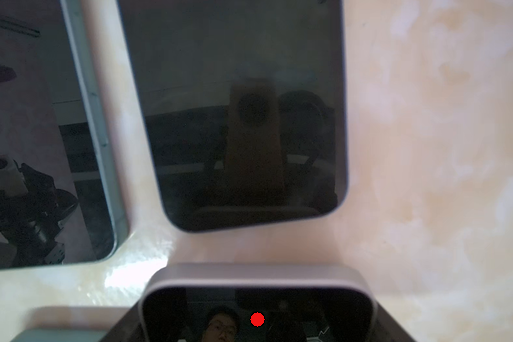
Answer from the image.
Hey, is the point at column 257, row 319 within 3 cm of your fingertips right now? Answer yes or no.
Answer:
Yes
